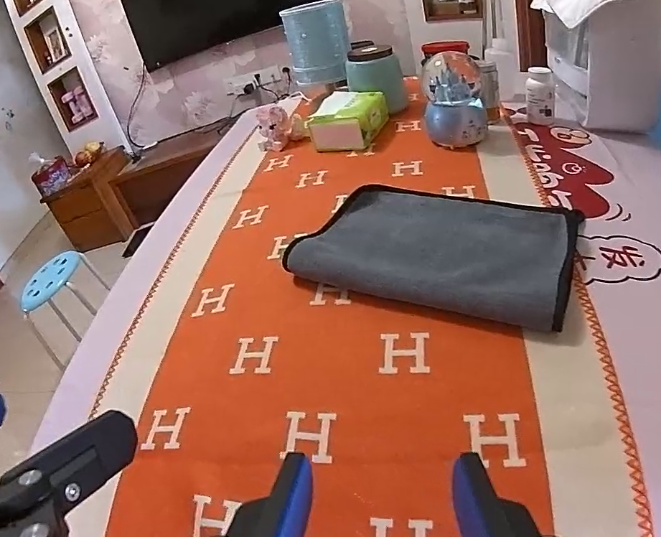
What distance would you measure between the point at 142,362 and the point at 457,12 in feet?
7.058

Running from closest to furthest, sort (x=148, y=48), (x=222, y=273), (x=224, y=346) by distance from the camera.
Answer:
(x=224, y=346) < (x=222, y=273) < (x=148, y=48)

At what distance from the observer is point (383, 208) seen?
55.0 centimetres

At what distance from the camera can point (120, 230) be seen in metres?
2.480

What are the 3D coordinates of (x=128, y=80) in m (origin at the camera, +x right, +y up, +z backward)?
(-1.256, 1.204, -2.351)

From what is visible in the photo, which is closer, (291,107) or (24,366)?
(291,107)

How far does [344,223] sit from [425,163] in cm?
19.2

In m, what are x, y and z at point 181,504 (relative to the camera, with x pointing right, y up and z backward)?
(-0.131, -0.189, -0.314)

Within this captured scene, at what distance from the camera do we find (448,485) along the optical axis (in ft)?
0.899

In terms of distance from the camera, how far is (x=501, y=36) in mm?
1676

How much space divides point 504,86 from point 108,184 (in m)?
2.306

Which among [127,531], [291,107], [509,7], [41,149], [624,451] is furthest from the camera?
[41,149]

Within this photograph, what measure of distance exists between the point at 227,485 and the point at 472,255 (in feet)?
1.054

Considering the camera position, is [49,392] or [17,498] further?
[49,392]

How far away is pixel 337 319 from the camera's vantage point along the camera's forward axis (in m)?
0.433

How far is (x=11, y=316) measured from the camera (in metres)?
2.363

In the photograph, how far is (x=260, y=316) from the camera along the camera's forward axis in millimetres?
466

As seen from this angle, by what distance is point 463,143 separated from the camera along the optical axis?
652 millimetres

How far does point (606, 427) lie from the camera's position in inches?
10.61

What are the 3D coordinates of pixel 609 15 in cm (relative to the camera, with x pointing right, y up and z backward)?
(39.4, 41.1, -48.6)

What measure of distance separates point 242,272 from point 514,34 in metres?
1.680

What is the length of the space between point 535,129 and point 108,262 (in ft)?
7.749

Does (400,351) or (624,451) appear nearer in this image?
(624,451)
